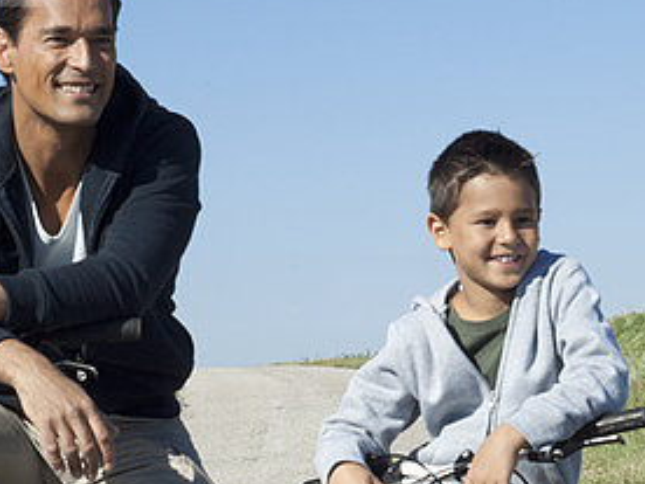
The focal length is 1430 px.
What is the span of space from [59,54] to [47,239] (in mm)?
452

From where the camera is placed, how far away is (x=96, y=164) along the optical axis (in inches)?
140

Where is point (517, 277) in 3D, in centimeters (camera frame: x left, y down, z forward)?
(-48, 9, 353)

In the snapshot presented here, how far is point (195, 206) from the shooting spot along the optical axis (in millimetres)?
3613

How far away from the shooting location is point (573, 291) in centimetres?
349

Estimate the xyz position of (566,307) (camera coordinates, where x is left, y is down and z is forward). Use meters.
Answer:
(-0.60, 0.16, 3.47)

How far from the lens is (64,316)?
3.17m

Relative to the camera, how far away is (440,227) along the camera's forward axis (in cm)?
364

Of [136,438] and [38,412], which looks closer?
[38,412]

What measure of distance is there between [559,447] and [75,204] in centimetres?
133

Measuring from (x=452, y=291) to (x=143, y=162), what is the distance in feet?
2.86

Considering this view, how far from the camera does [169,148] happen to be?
142 inches

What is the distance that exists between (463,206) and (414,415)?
0.55m

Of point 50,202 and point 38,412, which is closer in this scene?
point 38,412

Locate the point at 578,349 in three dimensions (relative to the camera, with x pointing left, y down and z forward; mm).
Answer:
(-616, 258, 3417)

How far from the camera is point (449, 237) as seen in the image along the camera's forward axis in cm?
362

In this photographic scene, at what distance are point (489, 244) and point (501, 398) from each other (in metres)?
0.38

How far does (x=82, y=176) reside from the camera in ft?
11.8

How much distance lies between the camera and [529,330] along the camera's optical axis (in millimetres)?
3510

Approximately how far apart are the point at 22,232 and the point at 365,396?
3.08 ft
